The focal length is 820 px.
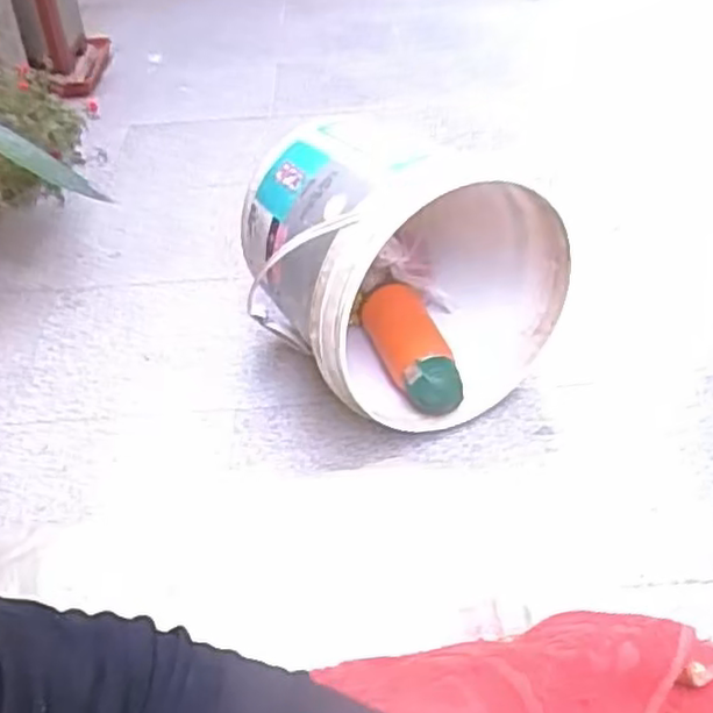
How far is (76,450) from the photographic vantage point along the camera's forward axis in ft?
3.26

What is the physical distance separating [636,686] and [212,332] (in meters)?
0.82

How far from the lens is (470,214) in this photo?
1.03m

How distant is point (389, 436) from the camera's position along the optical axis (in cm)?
97.7

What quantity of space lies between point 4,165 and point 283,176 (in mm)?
486

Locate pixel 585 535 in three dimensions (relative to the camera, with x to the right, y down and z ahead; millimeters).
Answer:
(243, 190, 859)

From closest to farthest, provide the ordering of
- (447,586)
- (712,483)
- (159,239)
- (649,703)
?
(649,703), (447,586), (712,483), (159,239)

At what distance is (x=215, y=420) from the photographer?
3.356ft

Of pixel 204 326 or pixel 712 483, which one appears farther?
pixel 204 326

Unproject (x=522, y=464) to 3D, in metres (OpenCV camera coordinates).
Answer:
(0.193, 0.125, 0.941)

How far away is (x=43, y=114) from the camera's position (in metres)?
1.20

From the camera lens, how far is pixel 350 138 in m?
1.00

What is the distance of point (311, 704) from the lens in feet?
0.89

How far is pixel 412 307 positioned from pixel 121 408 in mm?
401

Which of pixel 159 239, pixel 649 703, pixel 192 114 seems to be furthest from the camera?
pixel 192 114

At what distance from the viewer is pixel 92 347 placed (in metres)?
1.16

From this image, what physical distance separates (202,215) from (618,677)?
1.15 meters

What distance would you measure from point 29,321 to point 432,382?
63.6 centimetres

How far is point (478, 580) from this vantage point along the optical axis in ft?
2.61

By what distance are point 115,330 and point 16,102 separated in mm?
360

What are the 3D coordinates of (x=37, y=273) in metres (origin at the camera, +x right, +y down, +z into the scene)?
(-0.505, -0.131, 1.300)

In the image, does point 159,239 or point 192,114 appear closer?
point 159,239

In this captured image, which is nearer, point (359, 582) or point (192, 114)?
point (359, 582)
